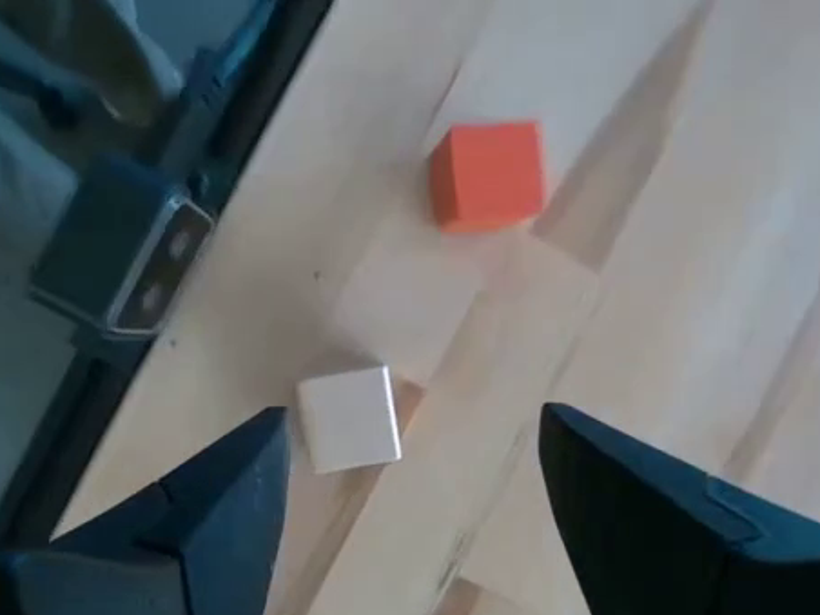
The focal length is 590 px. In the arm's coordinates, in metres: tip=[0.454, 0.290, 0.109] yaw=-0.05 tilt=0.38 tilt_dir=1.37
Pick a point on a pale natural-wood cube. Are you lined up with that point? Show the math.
Pale natural-wood cube: at (343, 400)
Where the gripper would land: (382, 390)
Gap right in the picture ~ -0.013 m
Gap up in the picture ~ -0.003 m
Picture right, in the arm's axes = (cos(yaw), sin(yaw)) = (cos(-0.05), sin(-0.05)) = (0.999, -0.050)
Picture up, in the arm's axes = (-sin(yaw), cos(yaw)) = (0.050, 0.999)
Move = gap right * picture right + gap up * picture up = -0.013 * (0.999, -0.050) + (-0.003) * (0.050, 0.999) = (-0.013, -0.002) m
New position = tip + move = (0.454, 0.290) + (-0.013, -0.002) = (0.441, 0.288) m
Length of the move = sqrt((-0.013)**2 + (-0.002)**2) = 0.013 m
Lined up (within 0.02 m)? 0.013 < 0.02, so yes
